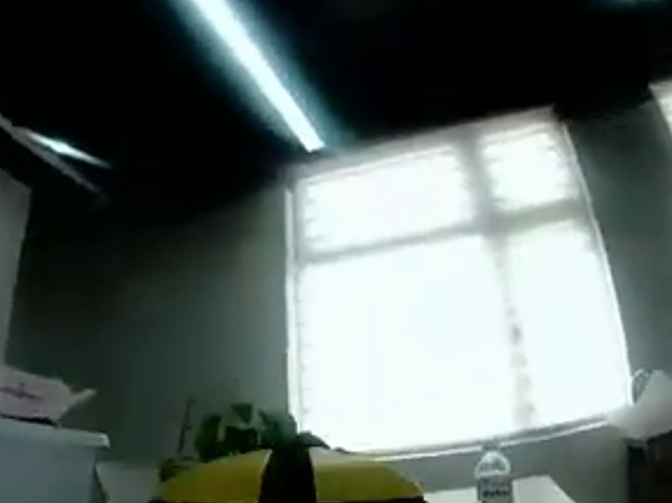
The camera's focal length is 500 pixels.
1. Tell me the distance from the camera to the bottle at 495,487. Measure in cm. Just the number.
75
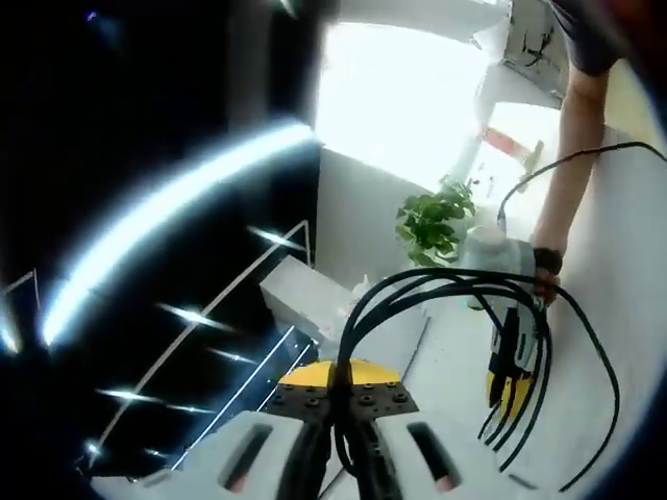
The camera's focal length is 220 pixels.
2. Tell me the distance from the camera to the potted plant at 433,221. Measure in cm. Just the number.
82
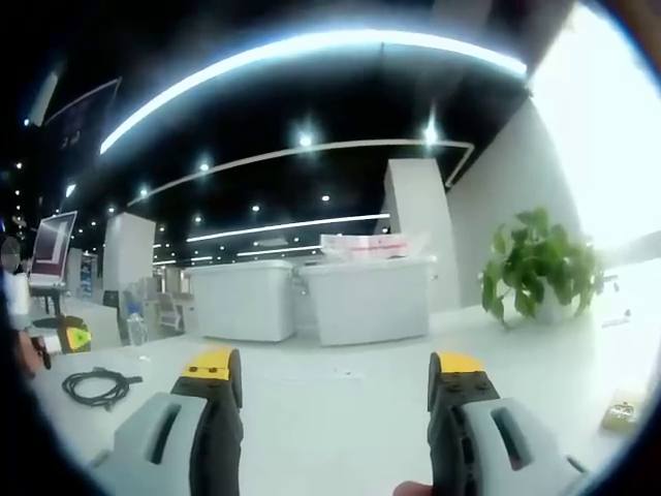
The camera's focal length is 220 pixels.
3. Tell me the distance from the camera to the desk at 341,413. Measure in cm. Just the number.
24
